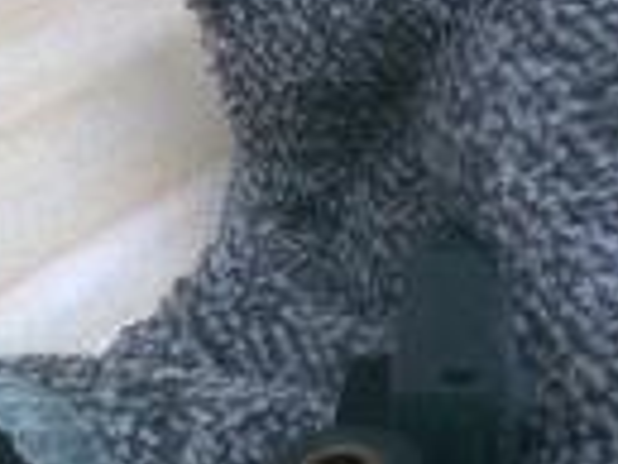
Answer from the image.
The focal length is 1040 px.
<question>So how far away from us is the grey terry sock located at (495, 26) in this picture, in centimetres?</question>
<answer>The depth is 9.0 centimetres.</answer>
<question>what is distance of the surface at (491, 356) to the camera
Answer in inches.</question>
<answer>About 2.9 inches.</answer>
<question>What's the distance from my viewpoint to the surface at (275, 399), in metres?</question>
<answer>Looks like 0.095 metres.</answer>
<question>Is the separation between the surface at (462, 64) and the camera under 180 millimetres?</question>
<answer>yes</answer>
